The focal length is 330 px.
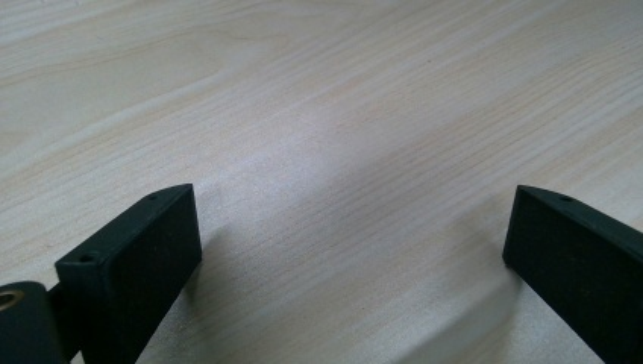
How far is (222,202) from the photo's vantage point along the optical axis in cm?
13.4

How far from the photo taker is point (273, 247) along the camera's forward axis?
125 mm

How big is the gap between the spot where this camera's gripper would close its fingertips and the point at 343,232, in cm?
2.0

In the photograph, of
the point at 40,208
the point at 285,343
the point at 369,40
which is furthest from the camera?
the point at 369,40

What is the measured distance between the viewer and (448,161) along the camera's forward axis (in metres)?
0.145

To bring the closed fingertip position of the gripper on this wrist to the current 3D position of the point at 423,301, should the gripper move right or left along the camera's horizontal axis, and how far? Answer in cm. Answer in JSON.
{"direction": "right", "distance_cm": 2.7}

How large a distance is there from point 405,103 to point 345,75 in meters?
0.035

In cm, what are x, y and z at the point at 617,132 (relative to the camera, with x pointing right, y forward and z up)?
(14.0, 15.4, 2.3)

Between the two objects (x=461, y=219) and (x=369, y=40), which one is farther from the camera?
(x=369, y=40)

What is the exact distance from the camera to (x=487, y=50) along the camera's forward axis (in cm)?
18.0

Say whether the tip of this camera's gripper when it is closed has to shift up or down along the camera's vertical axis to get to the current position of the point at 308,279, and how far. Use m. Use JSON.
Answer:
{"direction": "down", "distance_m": 0.028}

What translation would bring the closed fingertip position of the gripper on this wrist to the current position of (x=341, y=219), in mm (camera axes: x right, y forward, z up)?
(-2, 18, -7)

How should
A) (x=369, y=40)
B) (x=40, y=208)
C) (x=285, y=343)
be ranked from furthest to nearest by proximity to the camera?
1. (x=369, y=40)
2. (x=40, y=208)
3. (x=285, y=343)

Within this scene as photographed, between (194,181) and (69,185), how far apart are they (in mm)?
52

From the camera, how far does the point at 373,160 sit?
0.476 feet

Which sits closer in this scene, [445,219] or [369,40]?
[445,219]

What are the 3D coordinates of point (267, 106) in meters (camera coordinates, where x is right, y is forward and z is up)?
(-0.026, 0.159, 0.036)

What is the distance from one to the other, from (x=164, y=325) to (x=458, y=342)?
98 millimetres

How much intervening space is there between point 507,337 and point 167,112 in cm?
16.8

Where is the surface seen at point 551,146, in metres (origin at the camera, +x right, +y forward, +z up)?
(0.105, 0.150, 0.016)

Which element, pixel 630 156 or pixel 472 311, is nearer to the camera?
pixel 472 311

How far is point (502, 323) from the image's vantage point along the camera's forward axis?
0.373ft

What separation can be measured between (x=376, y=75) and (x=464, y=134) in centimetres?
5.3

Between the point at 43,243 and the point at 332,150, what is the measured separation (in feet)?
0.391

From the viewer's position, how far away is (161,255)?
3.06 inches

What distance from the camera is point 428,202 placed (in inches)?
5.33

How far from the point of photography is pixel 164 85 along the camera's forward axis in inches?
6.48
